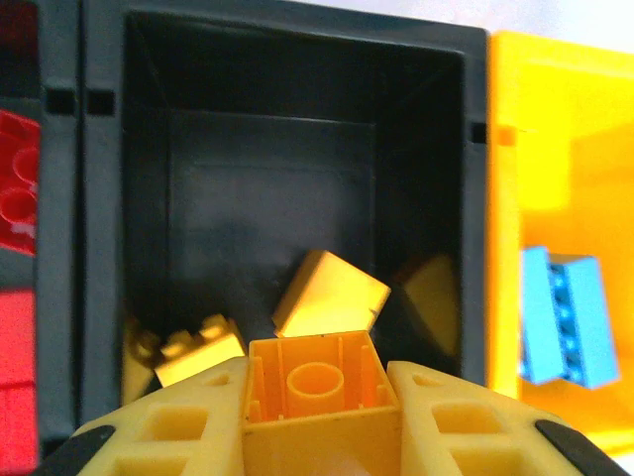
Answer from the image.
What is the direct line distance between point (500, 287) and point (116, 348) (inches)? 4.6
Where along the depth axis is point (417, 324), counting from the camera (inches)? 6.0
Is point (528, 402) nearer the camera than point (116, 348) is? No
